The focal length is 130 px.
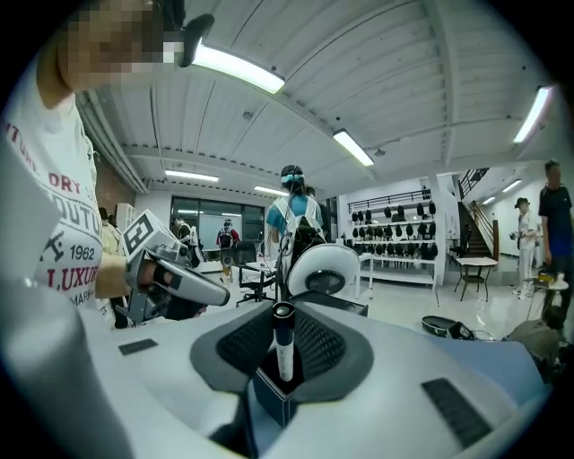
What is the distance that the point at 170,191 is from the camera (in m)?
3.112

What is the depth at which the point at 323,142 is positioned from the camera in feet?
6.812

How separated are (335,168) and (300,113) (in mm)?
1883

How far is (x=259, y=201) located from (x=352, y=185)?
2.947 meters

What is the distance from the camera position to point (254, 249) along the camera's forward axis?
2.378m

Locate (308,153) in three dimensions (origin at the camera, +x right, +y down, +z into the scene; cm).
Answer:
(41.2, -149.7, 242.0)

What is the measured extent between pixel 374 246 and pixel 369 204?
1.429 m

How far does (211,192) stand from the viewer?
11.999ft

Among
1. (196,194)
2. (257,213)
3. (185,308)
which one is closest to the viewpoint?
(185,308)

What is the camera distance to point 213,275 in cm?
336.6

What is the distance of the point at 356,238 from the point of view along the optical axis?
10.812 feet

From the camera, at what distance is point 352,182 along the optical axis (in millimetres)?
3601

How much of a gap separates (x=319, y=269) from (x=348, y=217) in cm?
400.6

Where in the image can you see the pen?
(282, 344)

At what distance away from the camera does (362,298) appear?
208.6cm

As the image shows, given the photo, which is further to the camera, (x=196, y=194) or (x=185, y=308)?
(x=196, y=194)

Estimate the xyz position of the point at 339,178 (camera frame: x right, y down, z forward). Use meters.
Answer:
(1.397, -1.396, 3.405)

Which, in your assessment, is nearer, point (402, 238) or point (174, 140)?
point (174, 140)
